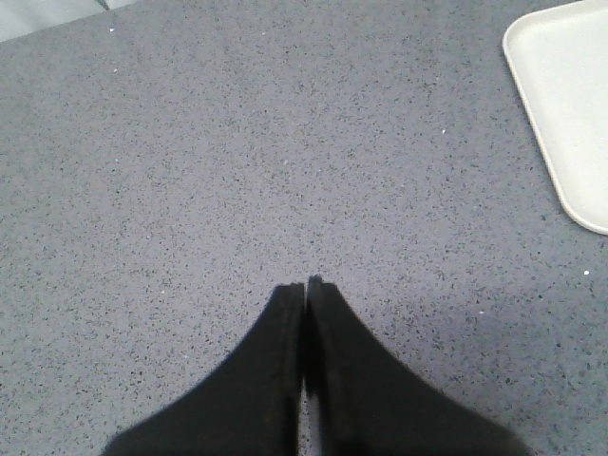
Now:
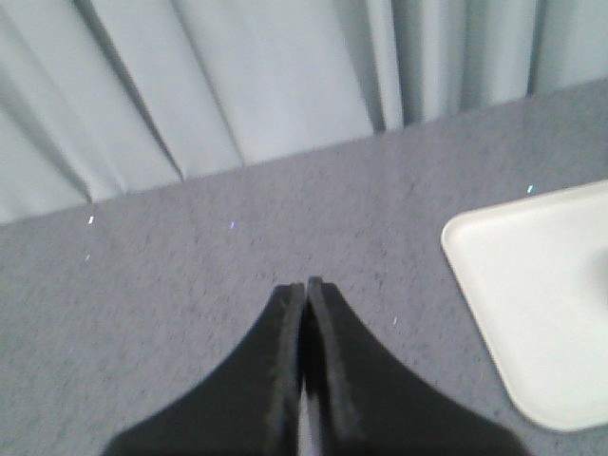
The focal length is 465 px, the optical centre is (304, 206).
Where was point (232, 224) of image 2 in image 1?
[263, 31]
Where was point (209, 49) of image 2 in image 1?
out of view
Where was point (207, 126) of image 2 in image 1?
out of view
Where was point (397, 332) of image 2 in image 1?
[444, 144]
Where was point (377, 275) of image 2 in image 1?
[426, 84]
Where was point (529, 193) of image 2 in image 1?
out of view
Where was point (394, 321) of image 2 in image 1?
[442, 132]
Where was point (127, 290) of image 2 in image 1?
[161, 103]
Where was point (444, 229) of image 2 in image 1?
[506, 31]
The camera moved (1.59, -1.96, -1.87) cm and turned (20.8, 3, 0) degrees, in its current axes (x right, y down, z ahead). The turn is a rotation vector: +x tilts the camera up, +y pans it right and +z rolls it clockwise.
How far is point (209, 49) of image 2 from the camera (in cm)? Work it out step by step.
Same point in image 1: out of view, so can't triangulate
Depth by eye ≈ 57.4 cm
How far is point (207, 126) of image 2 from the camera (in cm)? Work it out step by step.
Same point in image 1: out of view, so can't triangulate
Depth by eye ≈ 61.6 cm
